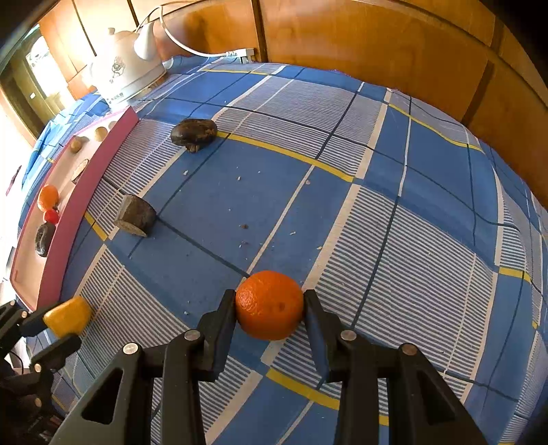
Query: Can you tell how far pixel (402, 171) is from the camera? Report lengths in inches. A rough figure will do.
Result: The estimated depth of pixel (402, 171) from the camera is 6 inches.
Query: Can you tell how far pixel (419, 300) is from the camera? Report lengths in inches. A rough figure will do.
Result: The estimated depth of pixel (419, 300) from the camera is 5 inches.
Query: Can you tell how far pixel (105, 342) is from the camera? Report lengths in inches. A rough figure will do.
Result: The estimated depth of pixel (105, 342) from the camera is 5 inches.
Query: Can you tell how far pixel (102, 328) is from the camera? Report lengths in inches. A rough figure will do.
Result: The estimated depth of pixel (102, 328) from the camera is 5 inches.
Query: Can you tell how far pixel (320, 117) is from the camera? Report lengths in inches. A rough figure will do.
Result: The estimated depth of pixel (320, 117) from the camera is 8 inches.
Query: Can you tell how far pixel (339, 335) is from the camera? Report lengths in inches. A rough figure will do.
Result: The estimated depth of pixel (339, 335) from the camera is 3 inches.
